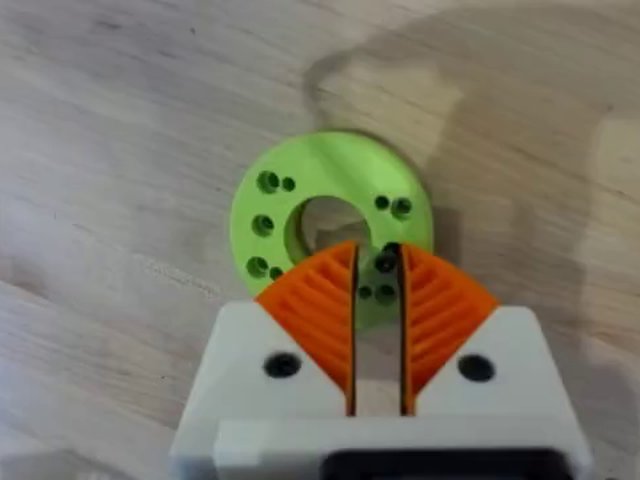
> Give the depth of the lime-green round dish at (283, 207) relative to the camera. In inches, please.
8.2in
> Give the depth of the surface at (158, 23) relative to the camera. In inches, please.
8.7in
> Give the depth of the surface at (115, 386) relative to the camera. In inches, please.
11.0in
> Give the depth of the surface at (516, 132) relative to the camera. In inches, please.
7.7in
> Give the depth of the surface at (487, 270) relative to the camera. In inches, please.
8.4in
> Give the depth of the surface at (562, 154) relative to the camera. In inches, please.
7.6in
